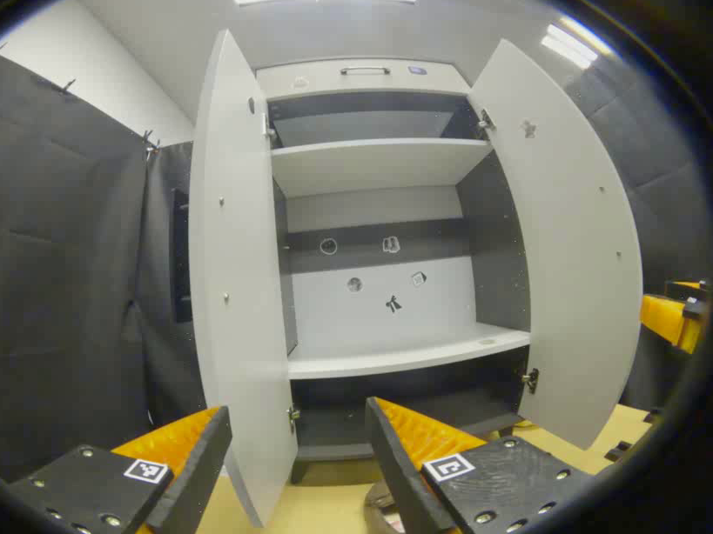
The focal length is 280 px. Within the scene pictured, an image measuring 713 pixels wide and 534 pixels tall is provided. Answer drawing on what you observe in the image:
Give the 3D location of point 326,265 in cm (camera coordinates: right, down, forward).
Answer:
(-7.5, -0.4, 69.0)

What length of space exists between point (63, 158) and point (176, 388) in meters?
1.19

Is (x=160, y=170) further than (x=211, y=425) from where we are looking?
Yes

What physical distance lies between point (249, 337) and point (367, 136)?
26.72 inches

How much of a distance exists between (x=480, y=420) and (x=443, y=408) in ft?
0.40

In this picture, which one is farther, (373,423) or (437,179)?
(437,179)

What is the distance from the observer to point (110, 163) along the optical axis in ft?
2.55

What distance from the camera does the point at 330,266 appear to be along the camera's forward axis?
69.1 centimetres

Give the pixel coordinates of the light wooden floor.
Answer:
[314, 533]

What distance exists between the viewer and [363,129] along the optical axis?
0.67 meters

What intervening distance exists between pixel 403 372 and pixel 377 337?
14.0cm

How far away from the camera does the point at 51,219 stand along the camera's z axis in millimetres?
479

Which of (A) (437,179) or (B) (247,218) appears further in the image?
(A) (437,179)

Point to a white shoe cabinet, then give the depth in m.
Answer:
(380, 211), 0.735 m

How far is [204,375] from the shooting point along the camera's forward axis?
18.1 cm

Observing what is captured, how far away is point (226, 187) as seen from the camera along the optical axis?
253 mm

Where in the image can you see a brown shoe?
[386,520]

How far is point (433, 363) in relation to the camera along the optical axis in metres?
0.43

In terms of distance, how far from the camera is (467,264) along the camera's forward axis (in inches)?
29.31

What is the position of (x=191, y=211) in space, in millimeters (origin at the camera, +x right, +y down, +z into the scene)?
(-132, -53, 194)
